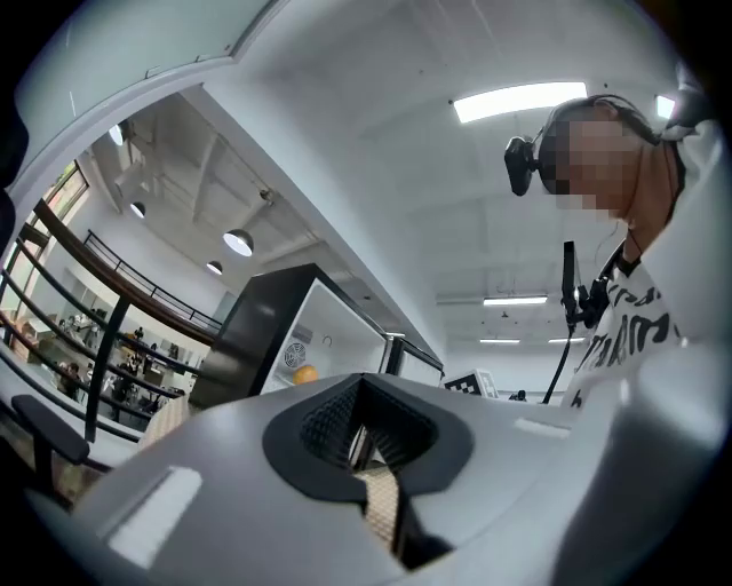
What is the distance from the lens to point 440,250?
3.28 metres

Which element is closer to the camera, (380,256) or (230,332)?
(230,332)

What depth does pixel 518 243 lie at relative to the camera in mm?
2471

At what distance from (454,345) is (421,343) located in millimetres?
2778

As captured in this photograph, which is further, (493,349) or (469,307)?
(493,349)

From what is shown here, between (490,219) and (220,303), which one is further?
(220,303)

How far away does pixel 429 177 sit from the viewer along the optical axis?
2.20 meters

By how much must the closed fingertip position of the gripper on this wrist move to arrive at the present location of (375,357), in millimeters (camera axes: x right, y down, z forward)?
(32, 175, 462)

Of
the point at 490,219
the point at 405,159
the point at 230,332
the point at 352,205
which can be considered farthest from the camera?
the point at 490,219

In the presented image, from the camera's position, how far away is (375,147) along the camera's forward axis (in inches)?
78.95

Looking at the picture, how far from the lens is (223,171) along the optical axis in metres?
2.48

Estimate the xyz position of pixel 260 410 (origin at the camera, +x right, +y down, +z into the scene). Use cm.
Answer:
(-4.6, 5.2, 6.0)

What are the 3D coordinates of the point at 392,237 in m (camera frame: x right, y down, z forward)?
(0.430, -0.811, 2.503)

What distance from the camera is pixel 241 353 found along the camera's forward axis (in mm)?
294

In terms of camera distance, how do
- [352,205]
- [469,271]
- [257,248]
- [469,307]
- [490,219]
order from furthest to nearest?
[257,248] → [469,307] → [469,271] → [490,219] → [352,205]

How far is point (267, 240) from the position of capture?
14.249 ft

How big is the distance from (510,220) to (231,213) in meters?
6.00

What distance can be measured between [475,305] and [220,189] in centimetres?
687.1

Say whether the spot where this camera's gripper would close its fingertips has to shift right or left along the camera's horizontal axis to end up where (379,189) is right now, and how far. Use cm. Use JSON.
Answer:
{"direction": "right", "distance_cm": 20.4}

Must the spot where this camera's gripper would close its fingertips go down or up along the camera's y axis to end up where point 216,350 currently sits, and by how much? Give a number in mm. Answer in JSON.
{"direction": "down", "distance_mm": 108}

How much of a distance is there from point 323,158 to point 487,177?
2.22 m

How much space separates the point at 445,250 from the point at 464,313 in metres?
2.33

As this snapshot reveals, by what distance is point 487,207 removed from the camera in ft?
7.34

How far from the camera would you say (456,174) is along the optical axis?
201.0cm

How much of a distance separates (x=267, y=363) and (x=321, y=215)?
138.6cm

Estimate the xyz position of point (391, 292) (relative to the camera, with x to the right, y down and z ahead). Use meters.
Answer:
(0.383, 0.014, 2.378)

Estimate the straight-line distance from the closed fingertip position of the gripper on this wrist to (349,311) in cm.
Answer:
33.0
